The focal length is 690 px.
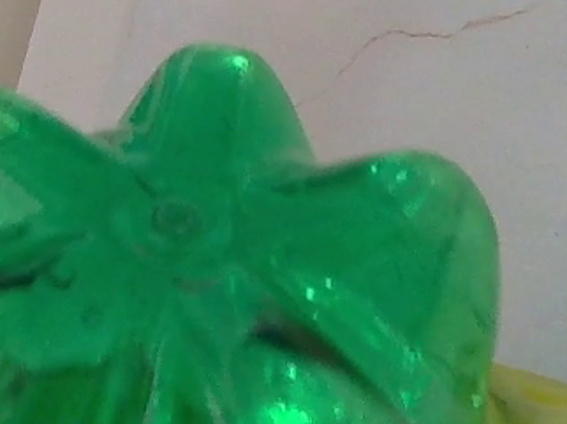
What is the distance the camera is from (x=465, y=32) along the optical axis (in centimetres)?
27.4

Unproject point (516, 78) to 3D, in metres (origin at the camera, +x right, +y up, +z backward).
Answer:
(0.082, 0.048, -0.256)

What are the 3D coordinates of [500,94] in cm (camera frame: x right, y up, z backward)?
(7.8, 4.3, -26.0)

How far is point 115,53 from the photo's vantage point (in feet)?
1.558

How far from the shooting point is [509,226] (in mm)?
251

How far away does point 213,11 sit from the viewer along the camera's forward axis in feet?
1.301

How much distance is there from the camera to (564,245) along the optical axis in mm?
238

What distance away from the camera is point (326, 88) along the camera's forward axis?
32.3 cm

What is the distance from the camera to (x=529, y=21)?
25.6cm

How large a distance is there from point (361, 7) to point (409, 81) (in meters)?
0.048

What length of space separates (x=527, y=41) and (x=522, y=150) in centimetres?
4.0

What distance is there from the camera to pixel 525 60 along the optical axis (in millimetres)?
255

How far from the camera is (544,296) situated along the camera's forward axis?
0.240 metres

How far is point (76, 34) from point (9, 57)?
0.155m

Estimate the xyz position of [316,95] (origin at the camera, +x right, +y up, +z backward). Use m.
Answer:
(0.015, 0.055, -0.326)
